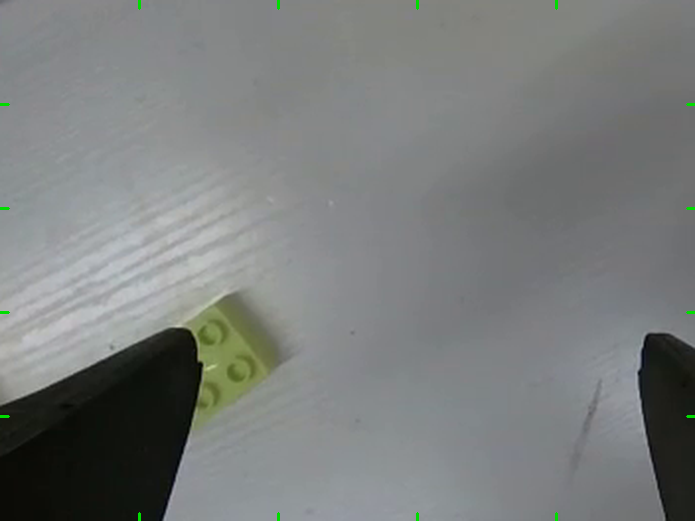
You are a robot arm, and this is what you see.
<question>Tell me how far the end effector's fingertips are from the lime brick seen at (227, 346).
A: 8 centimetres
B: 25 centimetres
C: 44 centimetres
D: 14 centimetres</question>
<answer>D</answer>
